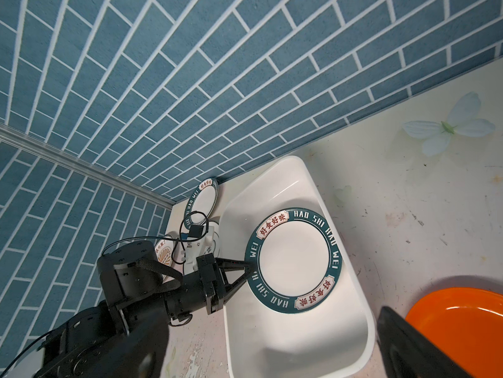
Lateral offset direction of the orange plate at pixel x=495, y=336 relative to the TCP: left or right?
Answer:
right
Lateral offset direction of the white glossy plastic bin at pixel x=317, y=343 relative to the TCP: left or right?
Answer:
right
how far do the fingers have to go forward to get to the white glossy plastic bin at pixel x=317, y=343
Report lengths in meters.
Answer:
0.145m
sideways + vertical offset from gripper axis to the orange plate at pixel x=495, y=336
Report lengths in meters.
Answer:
0.248m right; 0.141m down
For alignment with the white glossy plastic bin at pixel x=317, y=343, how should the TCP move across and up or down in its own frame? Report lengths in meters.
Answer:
0.080m right; 0.261m down
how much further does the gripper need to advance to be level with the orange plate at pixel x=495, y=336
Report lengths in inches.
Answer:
3.1in
